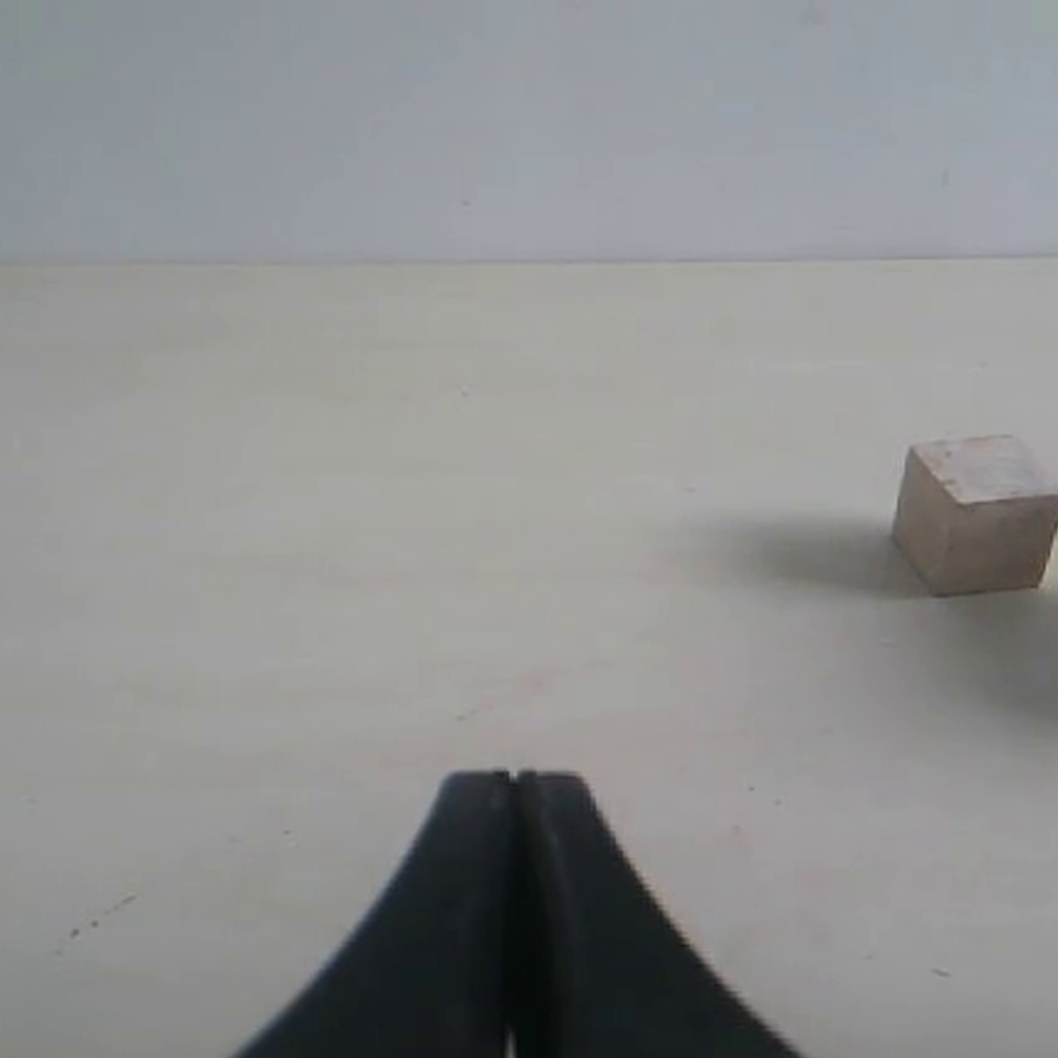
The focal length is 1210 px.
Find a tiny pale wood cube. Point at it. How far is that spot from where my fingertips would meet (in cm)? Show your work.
Where the fingertips would meet: pixel (529, 862), depth ≈ 12.0 cm
Tiny pale wood cube: pixel (980, 507), depth ≈ 40.8 cm
Forward = object depth - fingertip depth = 40.8 - 12.0 = 28.8 cm
Right of the fingertips ≈ 15.4 cm
Down from the fingertips ≈ -4.2 cm
Distance = √(forward² + right² + down²) = √(28.8² + 15.4² + (-4.2)²) = 32.9 cm
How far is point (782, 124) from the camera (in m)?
0.625
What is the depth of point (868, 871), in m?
0.332
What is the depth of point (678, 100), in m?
0.617
